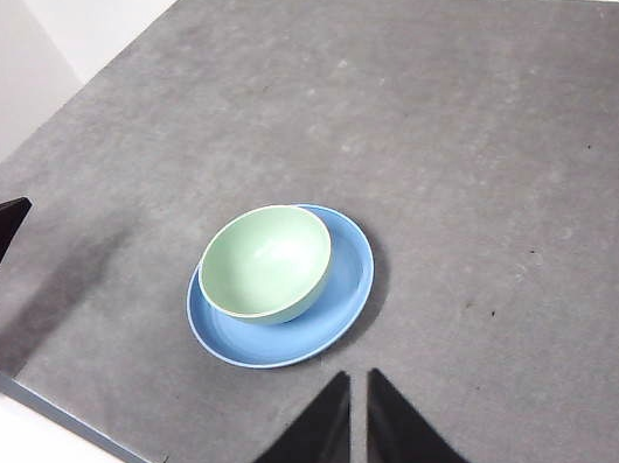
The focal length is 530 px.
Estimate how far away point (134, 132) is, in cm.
78.2
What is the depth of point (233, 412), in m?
0.496
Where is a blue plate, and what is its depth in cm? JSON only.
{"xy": [251, 345], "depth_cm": 52.7}
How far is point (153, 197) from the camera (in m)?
0.692
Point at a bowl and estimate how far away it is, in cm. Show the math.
Location: (265, 264)
Edges: (201, 264), (328, 264)
Apparent span = 328 - 201 = 127 px
Actual span: about 13.1 cm
Depth = focal length * actual span / apparent span = 530 * 13.1 / 127 = 54.7 cm
